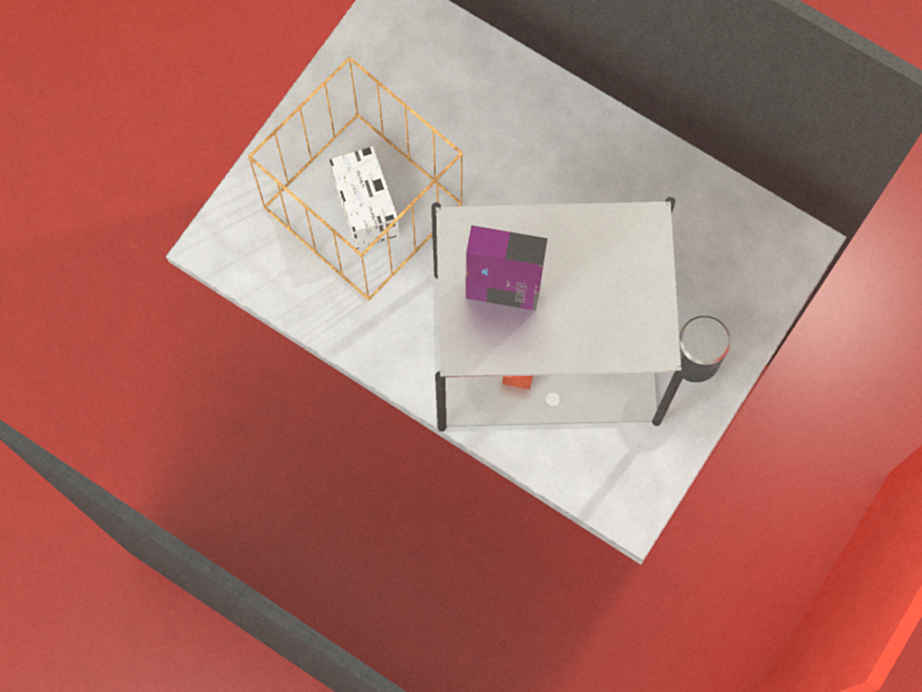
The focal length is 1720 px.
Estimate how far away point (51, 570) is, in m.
3.444
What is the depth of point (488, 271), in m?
2.183
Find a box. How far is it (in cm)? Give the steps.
Pixel: (504, 267)
Opposite edges: (465, 261), (541, 274)
Size in the image = sqrt((541 - 465)^2 + (274 - 261)^2) = 77 px
Actual size ≈ 9.7 cm
Depth = focal length * actual size / size in the image = 1720 * 9.7 / 77 = 216.7 cm
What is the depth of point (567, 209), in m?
2.345
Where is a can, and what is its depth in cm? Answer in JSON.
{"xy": [702, 347], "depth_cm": 248.1}
